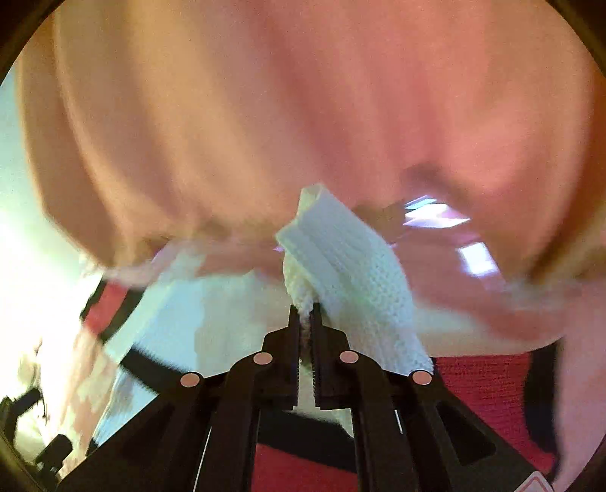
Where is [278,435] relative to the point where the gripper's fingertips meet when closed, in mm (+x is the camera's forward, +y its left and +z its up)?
(29, 23, -121)

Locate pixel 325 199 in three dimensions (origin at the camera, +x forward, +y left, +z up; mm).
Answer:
(123, -12, 30)

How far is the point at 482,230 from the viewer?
8.50 inches

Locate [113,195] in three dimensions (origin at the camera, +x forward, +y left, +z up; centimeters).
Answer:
(30.1, 33.3, 10.3)

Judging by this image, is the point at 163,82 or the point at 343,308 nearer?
the point at 343,308

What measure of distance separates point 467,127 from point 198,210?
1.200ft

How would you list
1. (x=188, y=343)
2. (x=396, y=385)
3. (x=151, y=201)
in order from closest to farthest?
1. (x=396, y=385)
2. (x=188, y=343)
3. (x=151, y=201)

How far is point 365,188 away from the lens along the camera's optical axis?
0.833 feet

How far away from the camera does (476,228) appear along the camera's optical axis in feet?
0.735

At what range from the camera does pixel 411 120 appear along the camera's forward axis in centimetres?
19.2

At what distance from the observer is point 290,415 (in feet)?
0.560

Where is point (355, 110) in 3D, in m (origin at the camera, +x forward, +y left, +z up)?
(0.195, -0.051, 0.142)

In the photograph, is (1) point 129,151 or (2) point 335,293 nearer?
(2) point 335,293

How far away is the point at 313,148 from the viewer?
228mm

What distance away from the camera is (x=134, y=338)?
0.255m

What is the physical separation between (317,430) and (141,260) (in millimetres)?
439

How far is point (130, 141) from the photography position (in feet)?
0.758

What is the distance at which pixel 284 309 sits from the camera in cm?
25.5

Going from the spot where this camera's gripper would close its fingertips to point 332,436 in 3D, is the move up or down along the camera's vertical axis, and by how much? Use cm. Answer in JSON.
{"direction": "down", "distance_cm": 11.5}

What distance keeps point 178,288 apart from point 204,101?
25.7 cm

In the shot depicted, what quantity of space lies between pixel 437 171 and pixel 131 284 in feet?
1.682

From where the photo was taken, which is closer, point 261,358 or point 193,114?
point 261,358

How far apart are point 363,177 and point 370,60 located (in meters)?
0.131

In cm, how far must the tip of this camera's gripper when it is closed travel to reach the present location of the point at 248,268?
20.9

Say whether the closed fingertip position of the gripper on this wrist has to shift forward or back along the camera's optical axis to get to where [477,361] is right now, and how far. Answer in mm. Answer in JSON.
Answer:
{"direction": "forward", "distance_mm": 26}

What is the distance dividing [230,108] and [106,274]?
1.508 feet

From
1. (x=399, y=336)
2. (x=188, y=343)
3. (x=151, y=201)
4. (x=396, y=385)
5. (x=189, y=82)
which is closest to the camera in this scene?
(x=396, y=385)
